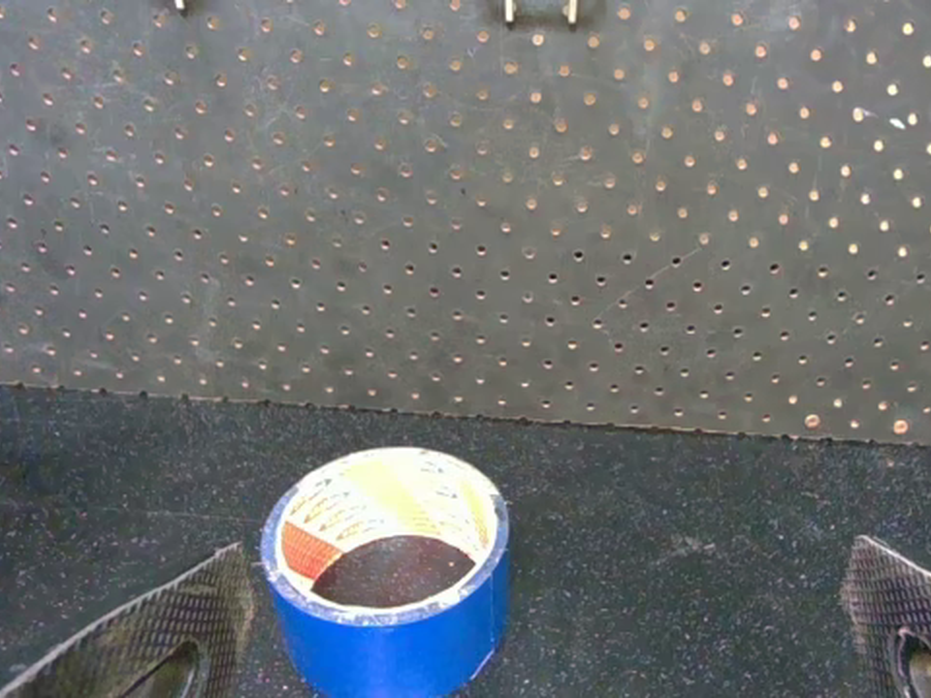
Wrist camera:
[request] Should the TCP slide left or right to align with the pegboard at (x=788, y=216)? Tell me briefly.
[reply] Relative to my fingers, the pegboard at (x=788, y=216) is on my right.
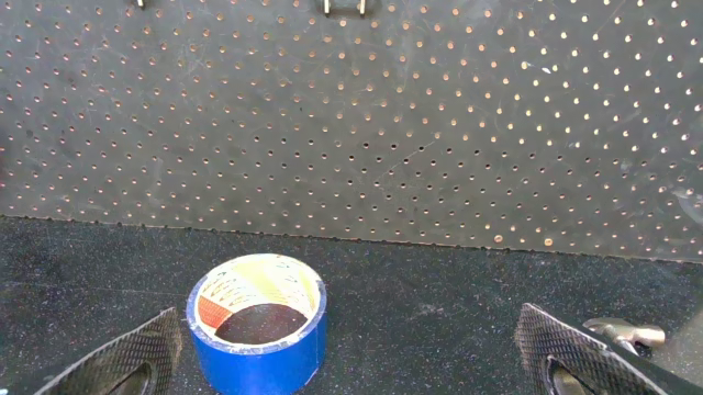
[request] Should the TCP slide left or right to align with the pegboard at (x=457, y=122)? Tell me briefly.
[reply] Relative to my fingers, the pegboard at (x=457, y=122) is on my right.
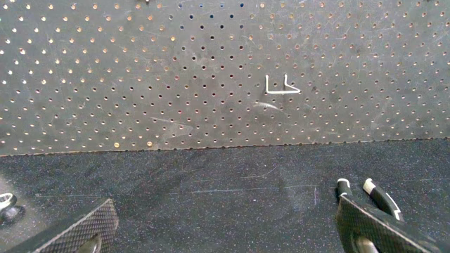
[request] Should the TCP slide left or right to align with the pegboard at (x=133, y=74)? Tell me briefly.
[reply] Relative to my fingers, the pegboard at (x=133, y=74) is on my left.
